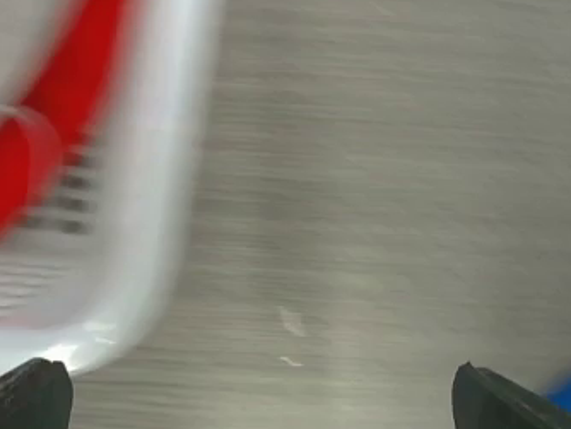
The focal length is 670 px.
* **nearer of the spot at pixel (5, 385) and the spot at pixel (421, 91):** The spot at pixel (5, 385).
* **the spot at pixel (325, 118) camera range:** 30.8 cm.
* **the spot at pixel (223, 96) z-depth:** 30.5 cm.
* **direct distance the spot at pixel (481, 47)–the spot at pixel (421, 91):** 3.5 cm.
